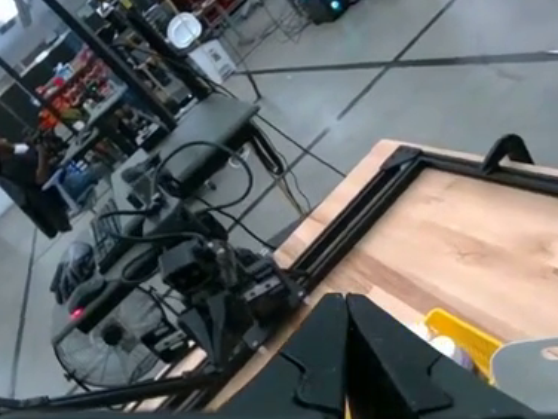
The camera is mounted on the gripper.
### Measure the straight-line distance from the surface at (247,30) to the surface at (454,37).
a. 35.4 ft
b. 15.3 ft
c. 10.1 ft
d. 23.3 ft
c

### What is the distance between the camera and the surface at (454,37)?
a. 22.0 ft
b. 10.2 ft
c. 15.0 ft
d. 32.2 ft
b

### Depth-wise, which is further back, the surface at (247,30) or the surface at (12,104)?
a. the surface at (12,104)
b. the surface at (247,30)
b

